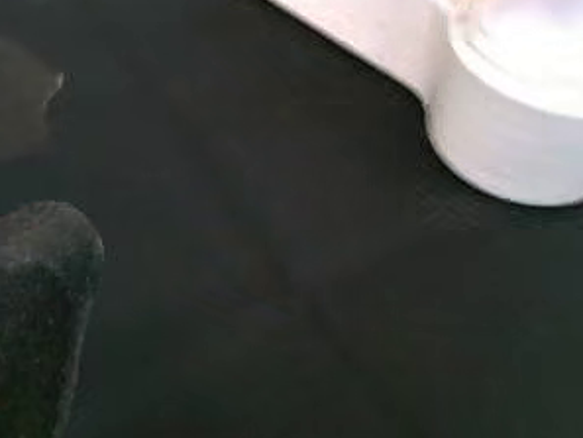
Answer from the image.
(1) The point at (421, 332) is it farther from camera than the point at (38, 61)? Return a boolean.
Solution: false
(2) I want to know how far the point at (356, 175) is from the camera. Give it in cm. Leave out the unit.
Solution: 23.0
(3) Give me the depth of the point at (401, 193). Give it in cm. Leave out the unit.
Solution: 22.7
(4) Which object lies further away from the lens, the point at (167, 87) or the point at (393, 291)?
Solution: point at (167, 87)
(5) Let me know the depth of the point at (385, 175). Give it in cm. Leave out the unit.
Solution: 23.1
